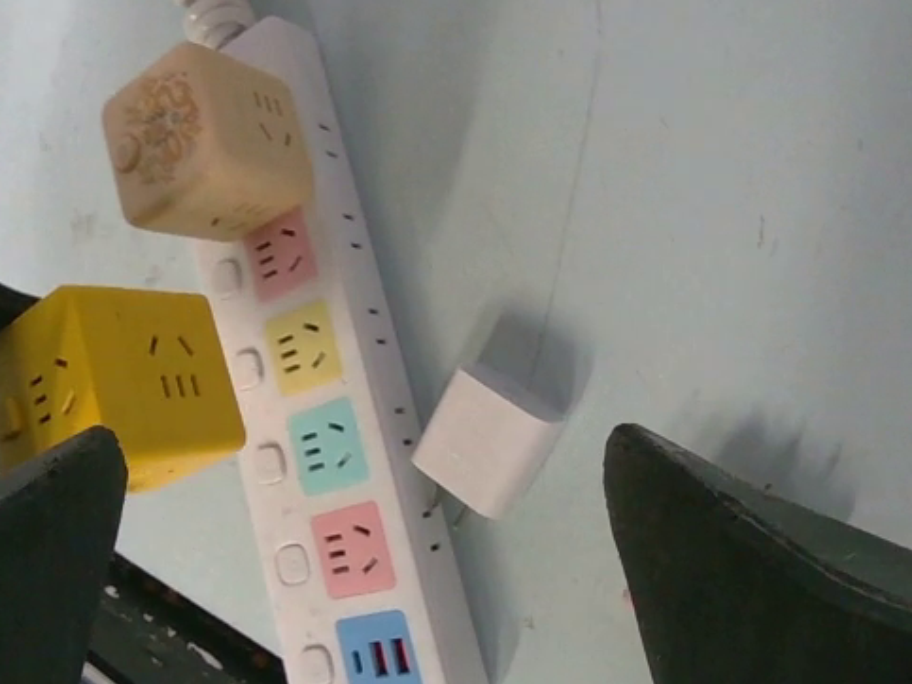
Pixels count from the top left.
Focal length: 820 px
Q1. how much further does the gripper need to advance to be level with the blue cube socket seen at (376, 641)
Reply in plain English.
A1. Roughly 2.9 centimeters.

Q2. What lateral offset do the fingertips have to make up to be aligned with the white power strip seen at (354, 533)? Reply in plain English.
A2. 0.3 centimeters to the left, approximately.

Q3. How far forward until the jaws are level with the yellow cube socket seen at (104, 358)? Reply in plain English.
A3. Roughly 7.2 centimeters.

Q4. Tool tip moves 3 centimeters along its heading. Still short of the white power strip seen at (354, 533) afterwards?
A4. yes

Q5. How far across, left or right, is the blue cube socket seen at (376, 641) from the jaws? Reply in plain English.
A5. 0.6 centimeters to the right or so.

